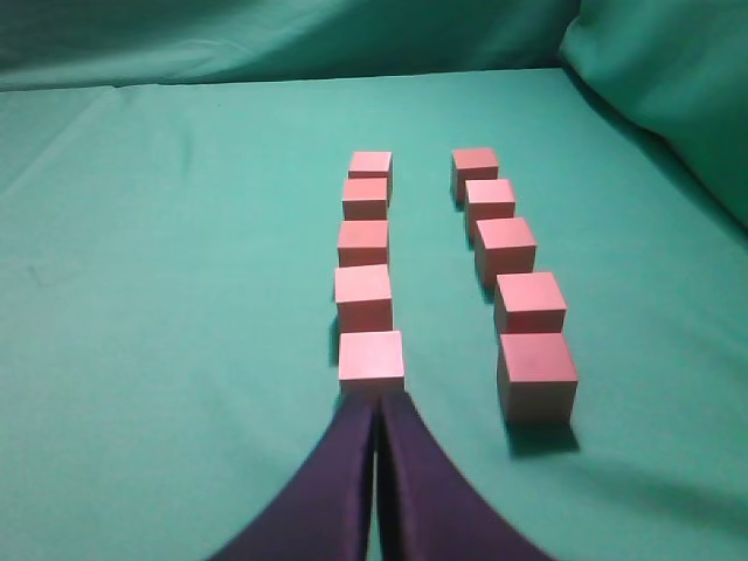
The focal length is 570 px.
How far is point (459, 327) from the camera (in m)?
0.317
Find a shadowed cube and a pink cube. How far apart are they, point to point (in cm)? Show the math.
Shadowed cube: at (471, 163), depth ≈ 41.9 cm
Pink cube: at (531, 306), depth ≈ 28.7 cm
Difference across the image ≈ 9.4 cm
Depth difference = 41.9 - 28.7 = 13.2 cm
Straight-line distance = √(difference across the image² + depth difference²) = √(9.4² + 13.2²) = 16.2 cm
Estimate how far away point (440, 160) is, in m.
0.480
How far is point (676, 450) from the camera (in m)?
0.250
